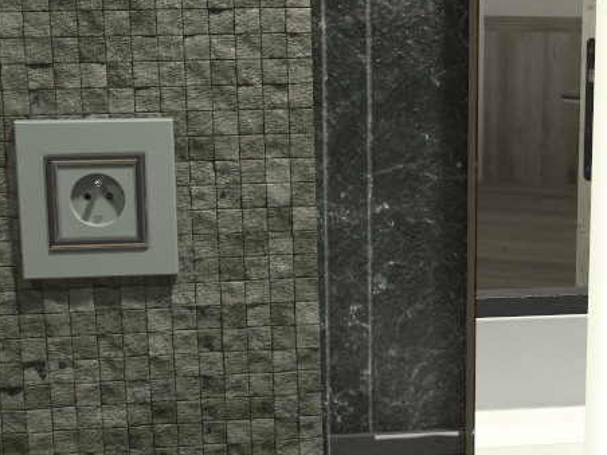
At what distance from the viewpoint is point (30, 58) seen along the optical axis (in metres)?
0.94

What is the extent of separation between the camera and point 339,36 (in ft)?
3.12

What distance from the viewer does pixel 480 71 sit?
916mm

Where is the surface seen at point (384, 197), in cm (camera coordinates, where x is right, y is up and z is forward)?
(7, 2, 98)

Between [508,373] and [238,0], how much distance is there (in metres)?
0.38

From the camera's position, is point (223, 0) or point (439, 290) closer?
point (223, 0)

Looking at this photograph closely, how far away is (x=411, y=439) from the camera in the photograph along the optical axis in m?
1.03

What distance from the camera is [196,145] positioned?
96 cm

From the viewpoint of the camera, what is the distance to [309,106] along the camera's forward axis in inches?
37.9

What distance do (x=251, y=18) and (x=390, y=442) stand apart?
0.38 m

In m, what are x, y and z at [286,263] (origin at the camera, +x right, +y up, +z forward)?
(-0.01, -0.03, 0.99)

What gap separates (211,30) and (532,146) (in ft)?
0.90

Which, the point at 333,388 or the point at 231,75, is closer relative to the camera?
the point at 231,75

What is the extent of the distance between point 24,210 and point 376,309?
30 cm

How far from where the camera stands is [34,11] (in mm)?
941

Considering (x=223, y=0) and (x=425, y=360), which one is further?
(x=425, y=360)

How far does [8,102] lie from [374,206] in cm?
30

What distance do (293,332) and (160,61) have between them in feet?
0.83

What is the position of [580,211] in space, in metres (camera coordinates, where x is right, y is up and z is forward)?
(0.23, 0.01, 0.94)

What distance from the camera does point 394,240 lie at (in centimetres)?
99

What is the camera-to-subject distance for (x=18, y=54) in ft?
3.10
